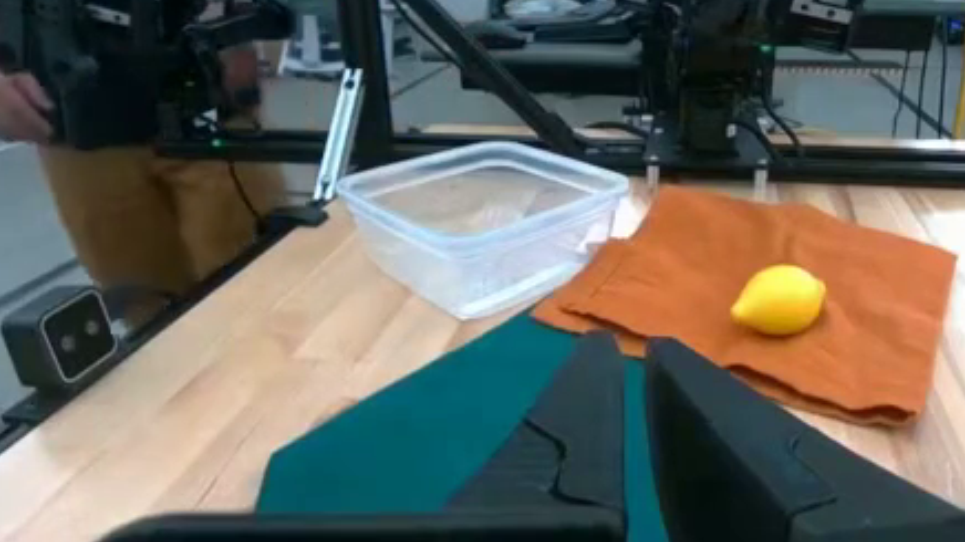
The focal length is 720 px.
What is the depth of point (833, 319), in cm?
46.0
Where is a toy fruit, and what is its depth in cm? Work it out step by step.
Location: (777, 306)
Opposite edges: (746, 286), (817, 315)
Size in the image = √((817 - 746)² + (315 - 286)²) = 77 px
Actual size ≈ 4.6 cm
Depth = focal length · actual size / size in the image = 720 · 4.6 / 77 = 43.0 cm
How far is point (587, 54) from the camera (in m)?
1.09
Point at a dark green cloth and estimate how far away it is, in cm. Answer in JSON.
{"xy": [388, 459], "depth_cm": 35.1}
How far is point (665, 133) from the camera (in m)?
0.79
